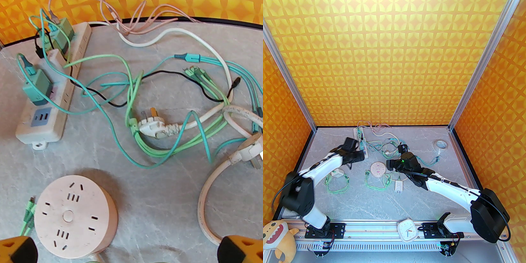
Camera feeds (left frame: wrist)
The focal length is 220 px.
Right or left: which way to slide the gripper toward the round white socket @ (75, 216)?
The round white socket @ (75, 216)? left.
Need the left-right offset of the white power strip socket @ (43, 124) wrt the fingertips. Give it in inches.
Something like 4.6 inches left.
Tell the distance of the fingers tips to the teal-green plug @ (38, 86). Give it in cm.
Approximately 27.8 centimetres.
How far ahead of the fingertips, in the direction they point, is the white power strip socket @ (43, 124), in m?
About 0.224 metres along the axis.
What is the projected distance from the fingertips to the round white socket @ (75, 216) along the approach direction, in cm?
I'd say 10.2 centimetres.
